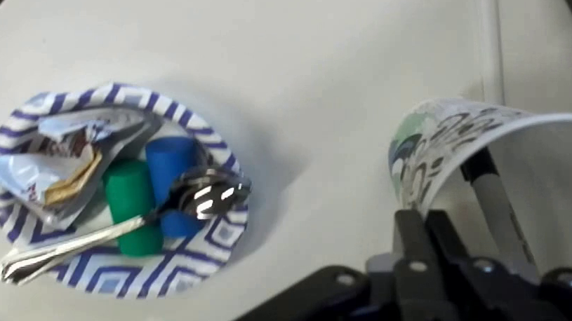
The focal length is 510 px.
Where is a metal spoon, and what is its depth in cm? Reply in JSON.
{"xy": [208, 190], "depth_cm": 29.9}
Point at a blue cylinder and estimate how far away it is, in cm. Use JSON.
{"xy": [170, 151], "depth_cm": 30.7}
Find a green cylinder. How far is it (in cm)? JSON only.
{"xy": [127, 188], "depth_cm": 31.3}
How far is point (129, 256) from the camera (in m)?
0.355
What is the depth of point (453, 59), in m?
0.324
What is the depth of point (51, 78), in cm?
30.6
